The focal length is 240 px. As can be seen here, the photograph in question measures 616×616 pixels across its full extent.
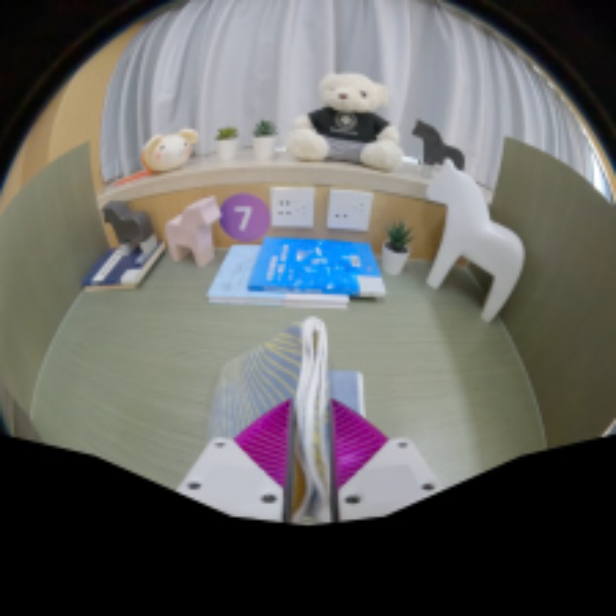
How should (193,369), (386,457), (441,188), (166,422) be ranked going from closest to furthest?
(386,457) → (166,422) → (193,369) → (441,188)

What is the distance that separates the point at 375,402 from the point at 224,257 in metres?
0.430

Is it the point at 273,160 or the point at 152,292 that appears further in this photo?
the point at 273,160

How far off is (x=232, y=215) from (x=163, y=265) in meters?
0.205

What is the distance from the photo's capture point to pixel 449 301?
439 mm

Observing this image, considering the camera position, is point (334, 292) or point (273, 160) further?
point (273, 160)

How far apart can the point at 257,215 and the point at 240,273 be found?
139 millimetres

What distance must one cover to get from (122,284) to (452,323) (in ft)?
2.264

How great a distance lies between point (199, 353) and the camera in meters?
0.330

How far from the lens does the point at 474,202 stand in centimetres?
32.4

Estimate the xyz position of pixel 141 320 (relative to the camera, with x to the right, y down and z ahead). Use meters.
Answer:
(-0.311, 0.024, 0.368)

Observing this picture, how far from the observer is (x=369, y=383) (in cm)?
30.9

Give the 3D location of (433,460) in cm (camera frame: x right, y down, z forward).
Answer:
(15.5, 19.1, 22.2)

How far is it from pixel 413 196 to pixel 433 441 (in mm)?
454

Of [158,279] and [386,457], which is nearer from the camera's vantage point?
[386,457]

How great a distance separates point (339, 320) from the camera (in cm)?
39.2

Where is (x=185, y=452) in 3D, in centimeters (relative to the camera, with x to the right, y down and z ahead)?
(-14.9, 17.6, 22.2)

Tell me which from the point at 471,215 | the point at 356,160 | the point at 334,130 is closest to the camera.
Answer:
the point at 471,215

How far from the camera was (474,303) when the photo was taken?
0.437m

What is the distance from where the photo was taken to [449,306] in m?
0.427

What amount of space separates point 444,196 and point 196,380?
1.700ft

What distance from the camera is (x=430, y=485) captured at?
0.061 meters

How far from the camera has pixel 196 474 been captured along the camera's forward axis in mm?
68
